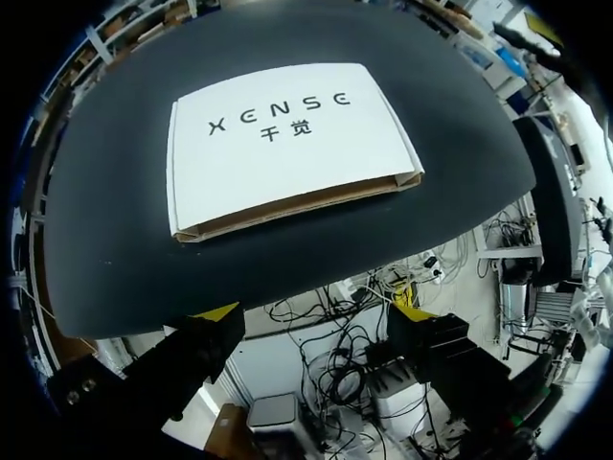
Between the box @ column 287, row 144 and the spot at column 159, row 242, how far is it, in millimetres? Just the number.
152

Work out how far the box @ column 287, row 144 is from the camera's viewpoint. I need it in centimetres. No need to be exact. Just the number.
13

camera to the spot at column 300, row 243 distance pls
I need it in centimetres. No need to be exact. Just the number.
17

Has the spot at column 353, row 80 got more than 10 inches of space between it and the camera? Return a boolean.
false

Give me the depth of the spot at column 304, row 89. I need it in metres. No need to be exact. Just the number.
0.14

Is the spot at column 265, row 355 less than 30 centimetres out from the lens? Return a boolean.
false

